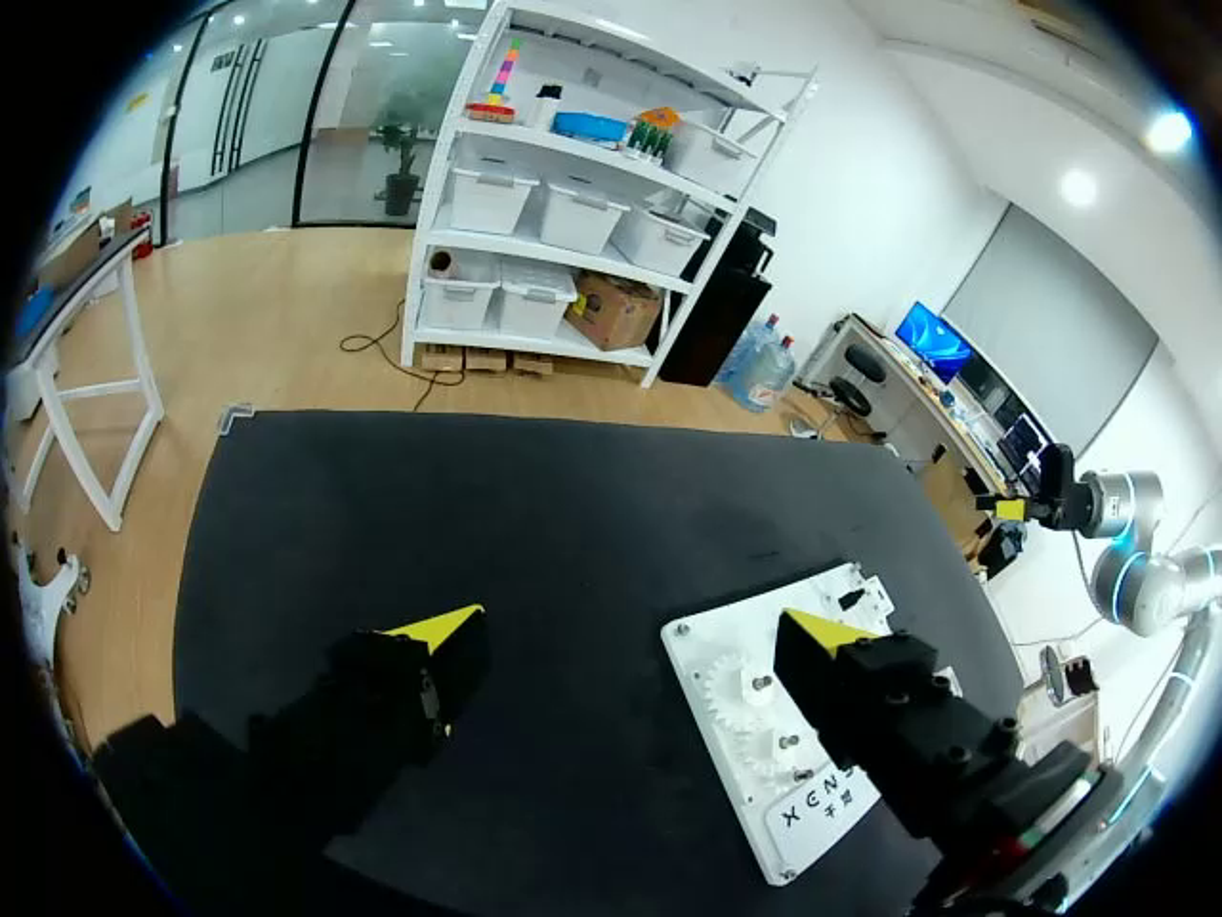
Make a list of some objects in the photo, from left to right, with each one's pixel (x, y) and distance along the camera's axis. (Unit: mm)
cardboard box: [436, 356]; 1399 mm
white storage bin: [461, 300]; 1277 mm
cardboard box: [485, 360]; 1455 mm
white storage bin: [489, 195]; 1028 mm
white metal shelf: [522, 134]; 901 mm
white metal shelf: [526, 241]; 1195 mm
cardboard box: [533, 363]; 1546 mm
white storage bin: [535, 297]; 1381 mm
white metal shelf: [568, 341]; 1596 mm
white storage bin: [577, 216]; 1187 mm
cardboard box: [613, 314]; 1539 mm
white storage bin: [667, 245]; 1367 mm
white storage bin: [707, 157]; 1113 mm
plastic water bottle: [758, 333]; 2021 mm
plastic water bottle: [762, 381]; 1987 mm
white desk: [907, 407]; 2480 mm
computer monitor: [927, 335]; 2287 mm

